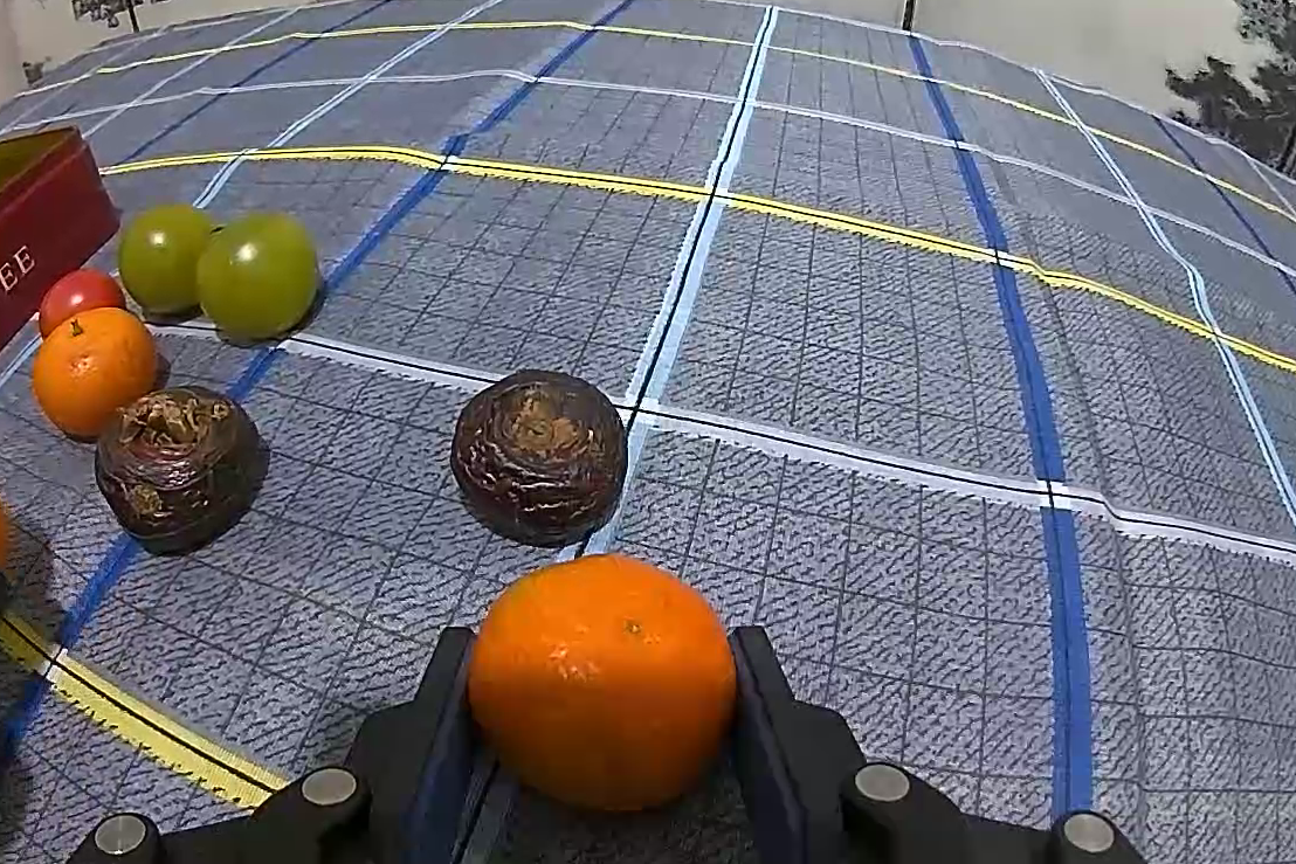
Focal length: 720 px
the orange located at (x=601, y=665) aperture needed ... 1.5 inches
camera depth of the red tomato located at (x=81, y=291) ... 6.8 inches
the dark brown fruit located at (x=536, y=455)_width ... 1.3 inches
